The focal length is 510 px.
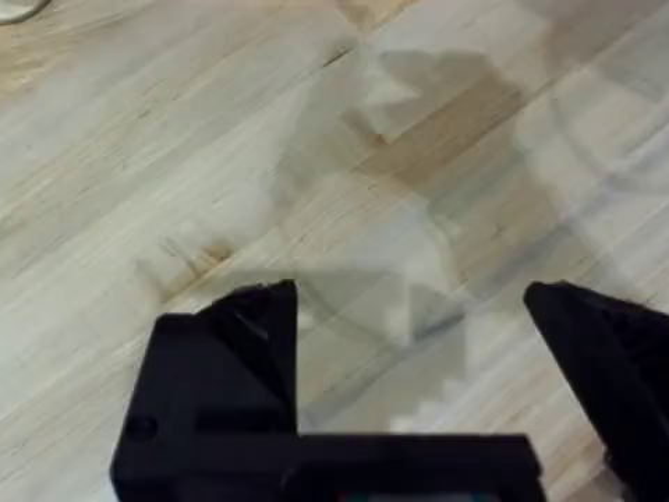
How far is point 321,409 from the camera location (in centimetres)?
41.6

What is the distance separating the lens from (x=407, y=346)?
1.413 feet

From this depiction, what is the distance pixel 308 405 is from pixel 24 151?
12.70 inches

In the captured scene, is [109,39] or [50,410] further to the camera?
[109,39]

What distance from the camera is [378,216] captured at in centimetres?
44.3

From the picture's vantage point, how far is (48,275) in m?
0.405

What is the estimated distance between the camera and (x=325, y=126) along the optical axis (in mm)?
449

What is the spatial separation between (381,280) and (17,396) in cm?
31.2

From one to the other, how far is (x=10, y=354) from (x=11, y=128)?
0.627 ft

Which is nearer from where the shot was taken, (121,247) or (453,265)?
(121,247)

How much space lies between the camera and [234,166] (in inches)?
17.12

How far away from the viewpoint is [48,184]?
0.415m

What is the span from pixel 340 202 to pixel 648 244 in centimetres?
27.3

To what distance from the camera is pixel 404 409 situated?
16.68 inches

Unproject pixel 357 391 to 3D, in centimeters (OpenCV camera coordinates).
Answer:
(1.9, 11.6, 42.1)

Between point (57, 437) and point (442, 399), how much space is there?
0.314 metres

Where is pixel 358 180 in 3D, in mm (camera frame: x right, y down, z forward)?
(21, -61, 446)

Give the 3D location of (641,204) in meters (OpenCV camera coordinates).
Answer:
(0.271, -0.041, 0.471)

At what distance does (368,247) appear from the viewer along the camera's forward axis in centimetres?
43.8

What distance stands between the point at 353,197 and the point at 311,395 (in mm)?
171
